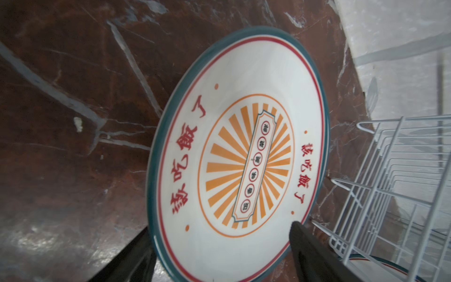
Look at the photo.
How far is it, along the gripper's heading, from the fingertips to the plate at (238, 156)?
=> 0.051 m
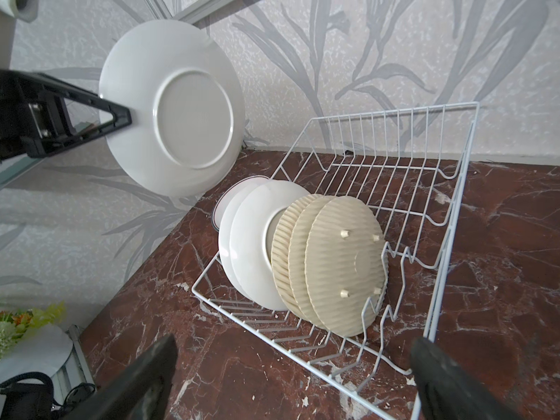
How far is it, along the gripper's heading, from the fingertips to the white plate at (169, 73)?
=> 0.231 m
